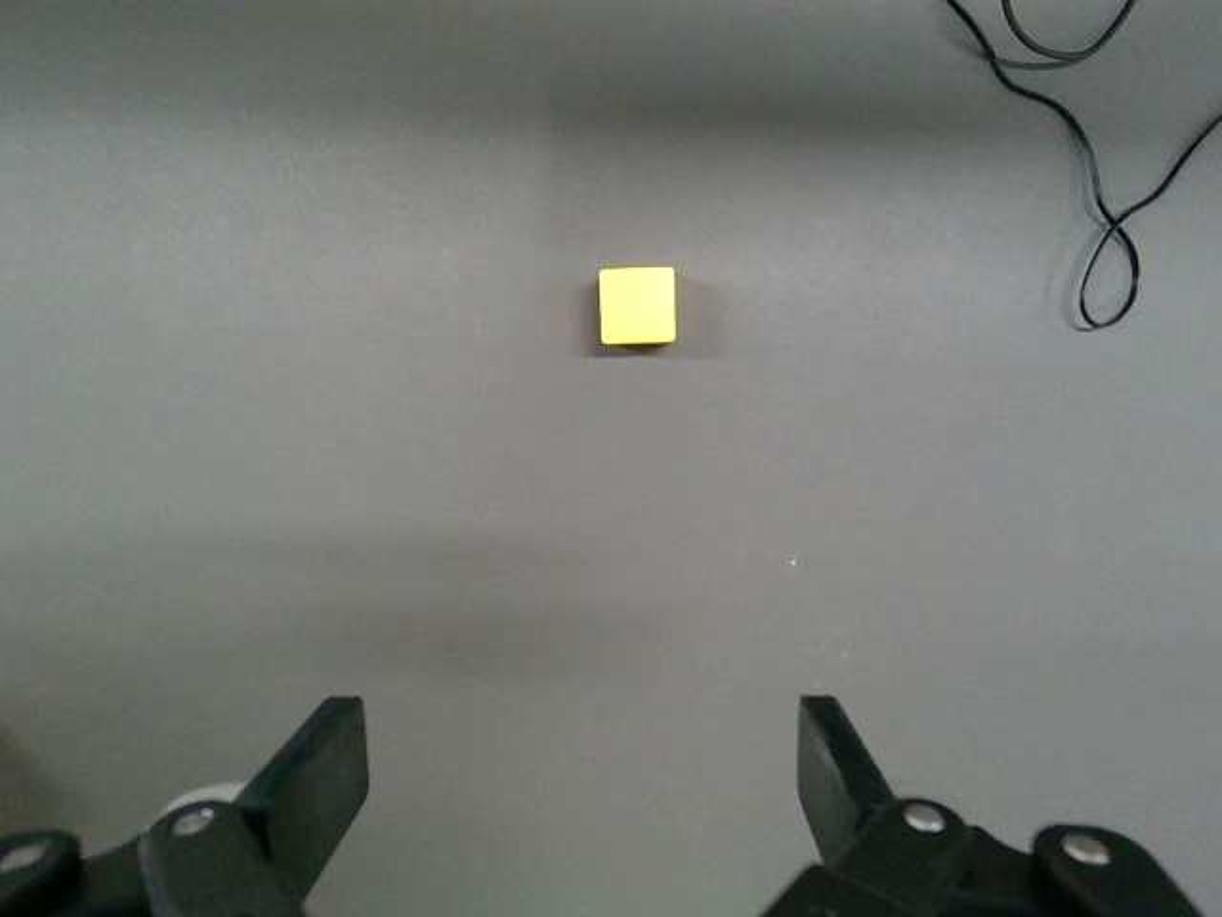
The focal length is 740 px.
Give your best guess for how wide the block seen at <634, 295> is. Round it.
5 centimetres.
What's the depth of the block seen at <634, 295> in this frame? Round it.
49 centimetres.
